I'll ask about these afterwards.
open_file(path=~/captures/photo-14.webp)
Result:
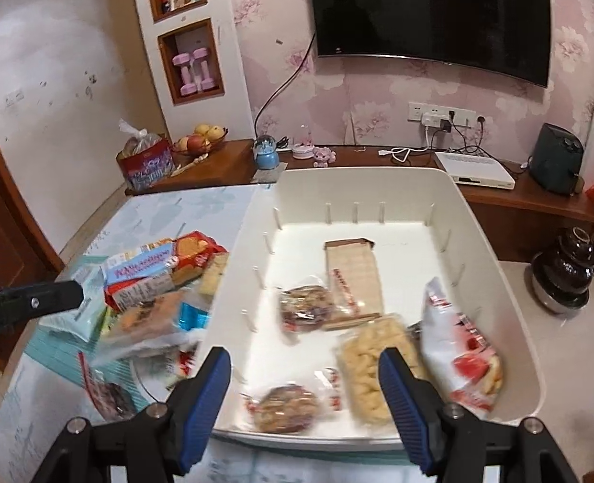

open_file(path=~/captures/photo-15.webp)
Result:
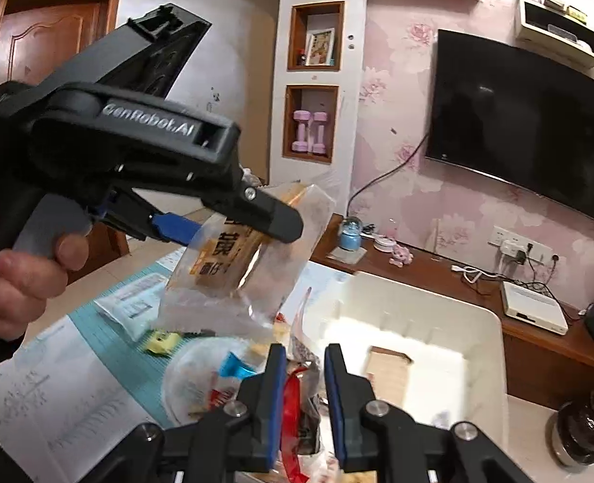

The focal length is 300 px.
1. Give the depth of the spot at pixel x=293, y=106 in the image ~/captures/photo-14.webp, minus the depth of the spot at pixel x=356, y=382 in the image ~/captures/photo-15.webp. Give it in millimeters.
1195 millimetres
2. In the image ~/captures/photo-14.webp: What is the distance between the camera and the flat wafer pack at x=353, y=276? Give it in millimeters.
~315 millimetres
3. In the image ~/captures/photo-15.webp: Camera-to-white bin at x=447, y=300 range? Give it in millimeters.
~352 millimetres
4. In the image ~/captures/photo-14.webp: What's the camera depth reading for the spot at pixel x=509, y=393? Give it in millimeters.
~158 millimetres
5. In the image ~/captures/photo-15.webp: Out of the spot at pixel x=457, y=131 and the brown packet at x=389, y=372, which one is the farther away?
the spot at pixel x=457, y=131
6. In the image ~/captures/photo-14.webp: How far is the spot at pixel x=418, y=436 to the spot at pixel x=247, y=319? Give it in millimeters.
~227 millimetres
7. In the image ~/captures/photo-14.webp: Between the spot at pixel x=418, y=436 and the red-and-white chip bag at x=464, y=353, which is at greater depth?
the red-and-white chip bag at x=464, y=353
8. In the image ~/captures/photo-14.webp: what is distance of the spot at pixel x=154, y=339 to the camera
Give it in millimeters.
~232 millimetres
